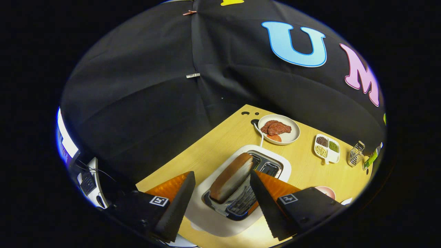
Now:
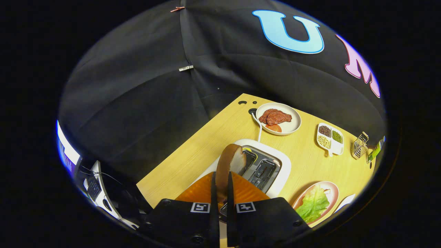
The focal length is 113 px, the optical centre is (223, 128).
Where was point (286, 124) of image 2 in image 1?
[286, 134]
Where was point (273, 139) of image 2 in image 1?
[273, 148]
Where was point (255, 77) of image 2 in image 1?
[259, 89]
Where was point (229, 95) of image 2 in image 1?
[232, 105]
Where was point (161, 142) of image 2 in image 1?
[162, 146]
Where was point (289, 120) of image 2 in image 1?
[289, 131]
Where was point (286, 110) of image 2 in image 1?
[286, 122]
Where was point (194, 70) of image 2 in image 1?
[200, 78]
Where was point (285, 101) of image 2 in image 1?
[286, 112]
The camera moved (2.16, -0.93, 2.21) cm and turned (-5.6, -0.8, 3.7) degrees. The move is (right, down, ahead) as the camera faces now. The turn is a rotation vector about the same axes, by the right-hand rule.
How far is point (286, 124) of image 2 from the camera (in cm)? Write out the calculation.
In image 1: (286, 134)
Lens distortion: too large to triangulate
Depth by eye ≈ 43.2 cm
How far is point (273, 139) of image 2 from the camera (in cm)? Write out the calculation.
In image 1: (273, 148)
Lens distortion: too large to triangulate
Depth by eye ≈ 39.0 cm
